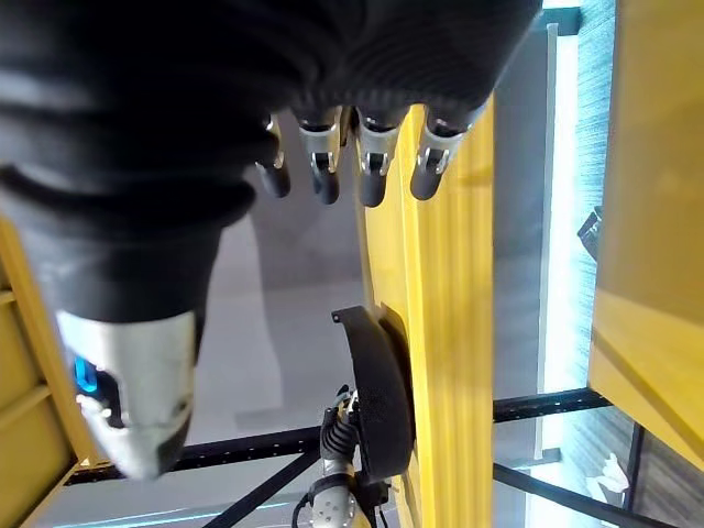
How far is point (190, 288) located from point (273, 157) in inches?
1.31

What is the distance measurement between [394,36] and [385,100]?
1.4cm

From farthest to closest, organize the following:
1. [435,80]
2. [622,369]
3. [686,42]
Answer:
[622,369] > [686,42] > [435,80]

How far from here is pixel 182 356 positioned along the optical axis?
79mm

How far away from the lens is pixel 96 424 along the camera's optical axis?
0.075m

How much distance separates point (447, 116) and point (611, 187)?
833 mm

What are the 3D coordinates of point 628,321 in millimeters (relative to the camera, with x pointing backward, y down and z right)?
(-673, 80, 568)

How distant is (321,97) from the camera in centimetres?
7.8

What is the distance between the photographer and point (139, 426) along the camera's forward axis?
0.244 feet

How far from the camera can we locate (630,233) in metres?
0.662

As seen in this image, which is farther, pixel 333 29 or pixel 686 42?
pixel 686 42

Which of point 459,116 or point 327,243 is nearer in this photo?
point 459,116

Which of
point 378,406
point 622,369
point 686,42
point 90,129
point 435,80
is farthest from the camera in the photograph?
point 622,369

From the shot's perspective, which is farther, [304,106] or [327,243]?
[327,243]

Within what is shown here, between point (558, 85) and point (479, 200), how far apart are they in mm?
834

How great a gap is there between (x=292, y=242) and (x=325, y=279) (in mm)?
134

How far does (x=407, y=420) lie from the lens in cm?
30.5

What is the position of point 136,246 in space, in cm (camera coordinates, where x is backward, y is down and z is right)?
(-6.1, -0.6, -3.5)

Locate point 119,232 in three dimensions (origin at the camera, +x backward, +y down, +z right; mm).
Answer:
(-60, -8, -37)

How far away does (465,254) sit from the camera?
0.237 metres

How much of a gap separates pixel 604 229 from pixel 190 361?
0.885 m

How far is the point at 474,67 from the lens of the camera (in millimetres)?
75

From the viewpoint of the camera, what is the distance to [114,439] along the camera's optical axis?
0.075m
